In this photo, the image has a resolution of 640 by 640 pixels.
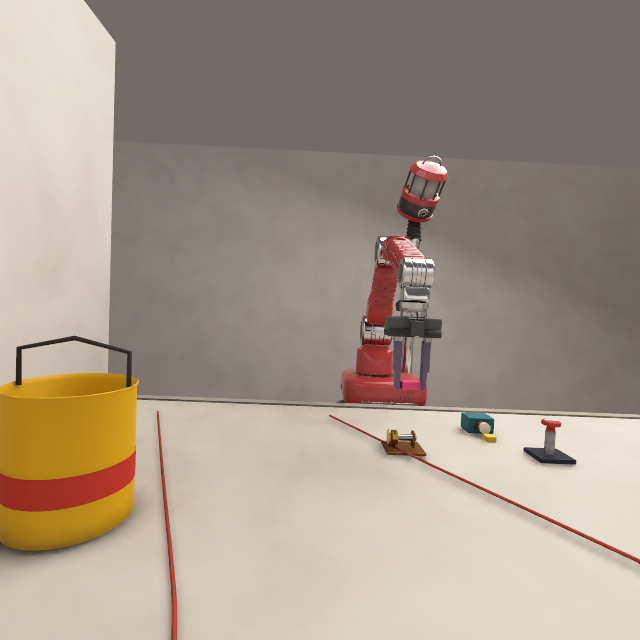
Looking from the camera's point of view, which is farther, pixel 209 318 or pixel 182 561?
pixel 209 318

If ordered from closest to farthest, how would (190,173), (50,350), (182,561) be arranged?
(182,561)
(50,350)
(190,173)

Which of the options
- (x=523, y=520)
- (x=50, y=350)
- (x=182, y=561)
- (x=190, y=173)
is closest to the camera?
(x=182, y=561)

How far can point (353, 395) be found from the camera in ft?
4.861

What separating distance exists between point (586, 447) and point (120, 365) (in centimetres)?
380.9

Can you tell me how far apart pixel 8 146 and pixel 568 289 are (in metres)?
4.319

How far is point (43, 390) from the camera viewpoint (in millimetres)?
666

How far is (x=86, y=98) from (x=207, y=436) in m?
1.291

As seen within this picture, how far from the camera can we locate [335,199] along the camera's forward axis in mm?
3736

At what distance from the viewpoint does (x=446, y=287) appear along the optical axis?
378.9 centimetres

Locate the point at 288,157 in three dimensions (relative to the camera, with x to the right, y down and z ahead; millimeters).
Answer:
(-304, -1570, 3713)

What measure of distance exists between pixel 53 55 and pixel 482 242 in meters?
3.541

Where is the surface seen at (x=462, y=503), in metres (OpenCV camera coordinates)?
(0.272, 0.350, 0.732)

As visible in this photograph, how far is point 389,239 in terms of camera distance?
1184 millimetres

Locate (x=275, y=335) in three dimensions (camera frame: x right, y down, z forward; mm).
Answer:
(-438, 152, 3777)

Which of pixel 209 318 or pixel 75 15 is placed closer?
pixel 75 15

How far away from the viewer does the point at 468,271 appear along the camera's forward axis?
3786 mm

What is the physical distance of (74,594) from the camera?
468 millimetres

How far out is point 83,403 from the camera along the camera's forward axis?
553mm

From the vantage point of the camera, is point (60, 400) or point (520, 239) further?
point (520, 239)

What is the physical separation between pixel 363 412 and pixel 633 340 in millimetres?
3900

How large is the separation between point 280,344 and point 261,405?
242.2cm

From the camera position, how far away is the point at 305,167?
12.202 ft
